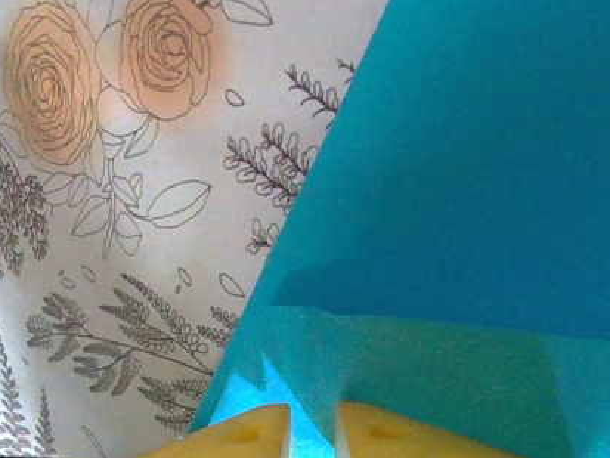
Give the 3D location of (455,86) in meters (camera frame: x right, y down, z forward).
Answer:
(0.020, -0.019, 0.075)

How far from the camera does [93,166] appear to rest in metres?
0.134

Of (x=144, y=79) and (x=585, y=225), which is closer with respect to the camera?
(x=585, y=225)

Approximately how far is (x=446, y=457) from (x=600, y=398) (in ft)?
0.068

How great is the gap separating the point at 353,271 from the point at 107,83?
74 millimetres

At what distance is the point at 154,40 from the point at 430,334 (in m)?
0.078

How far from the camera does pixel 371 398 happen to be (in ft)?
0.290

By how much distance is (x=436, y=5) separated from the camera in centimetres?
7.4

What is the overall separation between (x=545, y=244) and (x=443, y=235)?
0.043 ft

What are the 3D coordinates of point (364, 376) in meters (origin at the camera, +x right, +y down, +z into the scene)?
(0.009, 0.022, 0.088)

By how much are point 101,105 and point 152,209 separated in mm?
27

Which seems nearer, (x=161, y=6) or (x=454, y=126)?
(x=454, y=126)

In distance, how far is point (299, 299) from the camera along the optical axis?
9.2 centimetres

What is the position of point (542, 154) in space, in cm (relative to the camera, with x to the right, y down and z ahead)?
(2.9, -0.9, 7.1)

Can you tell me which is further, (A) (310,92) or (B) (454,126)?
(A) (310,92)

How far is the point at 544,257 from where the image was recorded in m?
0.073

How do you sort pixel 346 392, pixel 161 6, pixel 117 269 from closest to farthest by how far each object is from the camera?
pixel 346 392 → pixel 161 6 → pixel 117 269

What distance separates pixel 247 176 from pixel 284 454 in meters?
0.051

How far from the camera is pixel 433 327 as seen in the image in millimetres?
82

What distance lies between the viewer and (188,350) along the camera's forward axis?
12.9 centimetres

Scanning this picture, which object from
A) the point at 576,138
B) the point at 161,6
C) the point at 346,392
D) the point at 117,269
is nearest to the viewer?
the point at 576,138

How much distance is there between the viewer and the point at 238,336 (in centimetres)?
9.9

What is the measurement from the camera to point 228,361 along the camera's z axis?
0.102 m
